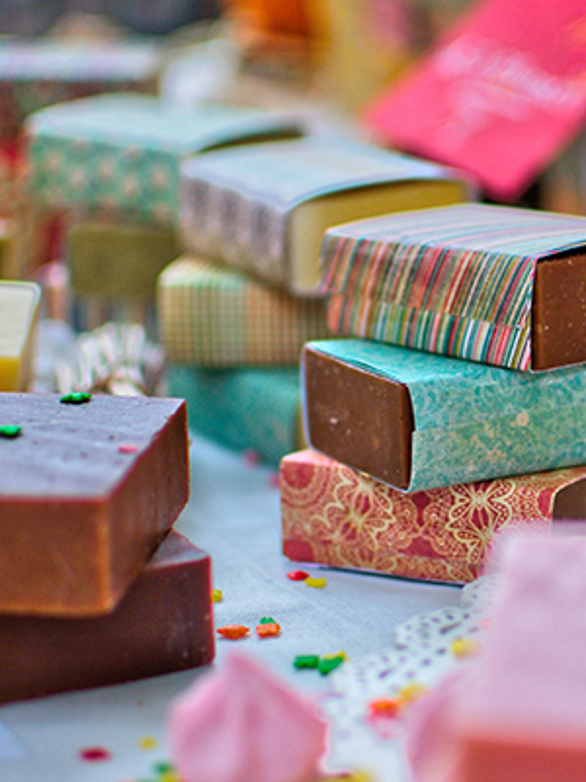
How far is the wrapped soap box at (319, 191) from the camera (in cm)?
87.8
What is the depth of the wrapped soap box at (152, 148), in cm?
95.8
